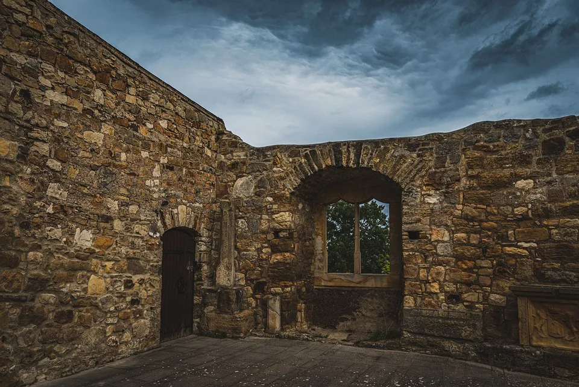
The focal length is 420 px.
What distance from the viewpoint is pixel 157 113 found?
5.66 metres

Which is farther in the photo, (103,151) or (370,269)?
(370,269)

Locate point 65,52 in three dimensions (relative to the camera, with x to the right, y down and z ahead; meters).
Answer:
(-2.33, -1.46, 4.41)

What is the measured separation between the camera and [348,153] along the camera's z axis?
6.20 metres

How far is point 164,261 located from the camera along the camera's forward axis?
19.1ft

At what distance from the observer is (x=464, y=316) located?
528cm

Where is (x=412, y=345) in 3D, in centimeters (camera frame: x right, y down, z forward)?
(158, 194, 544)

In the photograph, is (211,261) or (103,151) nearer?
(103,151)

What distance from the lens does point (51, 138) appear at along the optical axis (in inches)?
165

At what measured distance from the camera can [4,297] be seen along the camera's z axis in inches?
145

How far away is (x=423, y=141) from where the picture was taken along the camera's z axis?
5.89 metres

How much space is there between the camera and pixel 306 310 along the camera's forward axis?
22.4 feet

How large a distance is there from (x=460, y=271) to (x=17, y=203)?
5.02 meters

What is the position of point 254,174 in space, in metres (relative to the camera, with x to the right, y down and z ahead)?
(-0.55, -0.31, 6.76)

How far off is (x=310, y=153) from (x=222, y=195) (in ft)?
5.18

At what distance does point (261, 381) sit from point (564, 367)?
318 cm

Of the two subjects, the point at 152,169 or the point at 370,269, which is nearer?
the point at 152,169

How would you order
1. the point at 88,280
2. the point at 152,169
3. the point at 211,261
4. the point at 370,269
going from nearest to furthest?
the point at 88,280
the point at 152,169
the point at 211,261
the point at 370,269

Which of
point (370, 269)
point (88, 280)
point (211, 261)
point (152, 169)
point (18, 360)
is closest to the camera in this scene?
point (18, 360)

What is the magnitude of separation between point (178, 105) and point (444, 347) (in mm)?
4800

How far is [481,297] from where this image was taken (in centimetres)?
529

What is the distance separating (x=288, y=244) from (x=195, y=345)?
75.4 inches

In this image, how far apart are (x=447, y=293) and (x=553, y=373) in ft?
4.57
